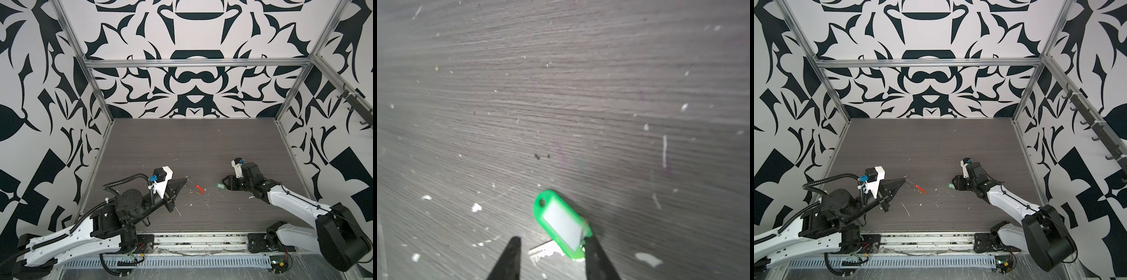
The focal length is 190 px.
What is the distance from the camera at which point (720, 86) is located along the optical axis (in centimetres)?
10.3

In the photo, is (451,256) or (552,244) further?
(451,256)

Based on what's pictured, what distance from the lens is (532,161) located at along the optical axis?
147mm

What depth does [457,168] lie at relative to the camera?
0.180 meters

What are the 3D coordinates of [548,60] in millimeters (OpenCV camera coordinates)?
(-12, -58, 147)

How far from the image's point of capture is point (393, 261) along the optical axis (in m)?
0.216

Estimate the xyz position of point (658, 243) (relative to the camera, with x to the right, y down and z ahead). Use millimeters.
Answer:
(52, 54, 110)

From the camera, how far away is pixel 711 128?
103 millimetres

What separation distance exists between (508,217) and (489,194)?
1.01 inches

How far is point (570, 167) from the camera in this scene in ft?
0.438

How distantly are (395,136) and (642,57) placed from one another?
28.7cm

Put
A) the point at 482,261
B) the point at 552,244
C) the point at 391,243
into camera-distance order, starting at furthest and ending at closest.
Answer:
1. the point at 391,243
2. the point at 482,261
3. the point at 552,244

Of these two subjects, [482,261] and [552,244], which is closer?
[552,244]

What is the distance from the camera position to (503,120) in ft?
0.528

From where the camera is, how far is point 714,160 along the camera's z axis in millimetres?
102

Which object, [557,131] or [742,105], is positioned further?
[557,131]

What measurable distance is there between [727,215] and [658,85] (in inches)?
2.78

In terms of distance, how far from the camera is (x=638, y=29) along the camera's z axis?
121 millimetres

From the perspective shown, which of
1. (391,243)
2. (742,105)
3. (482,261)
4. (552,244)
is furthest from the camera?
(391,243)

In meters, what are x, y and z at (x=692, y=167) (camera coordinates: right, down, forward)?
(0.068, 0.014, 0.106)

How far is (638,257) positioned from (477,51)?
7.97 inches

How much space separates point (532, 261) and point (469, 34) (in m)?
0.203

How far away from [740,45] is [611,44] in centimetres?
6.6
